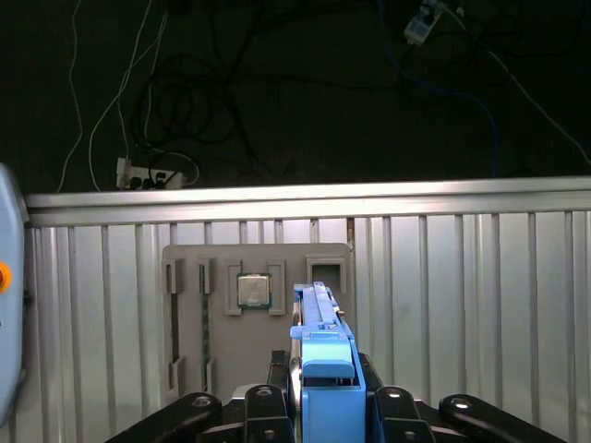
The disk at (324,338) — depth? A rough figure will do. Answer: 132 millimetres.
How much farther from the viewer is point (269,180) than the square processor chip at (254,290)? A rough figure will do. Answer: 849 millimetres.
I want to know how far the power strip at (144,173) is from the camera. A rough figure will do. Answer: 1219 millimetres.
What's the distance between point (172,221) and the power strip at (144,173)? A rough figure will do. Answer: 906 millimetres.
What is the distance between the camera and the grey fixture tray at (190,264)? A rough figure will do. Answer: 395 millimetres.
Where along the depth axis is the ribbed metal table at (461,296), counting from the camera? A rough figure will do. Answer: 400 millimetres.
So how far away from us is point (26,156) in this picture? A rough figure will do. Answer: 1266 millimetres.
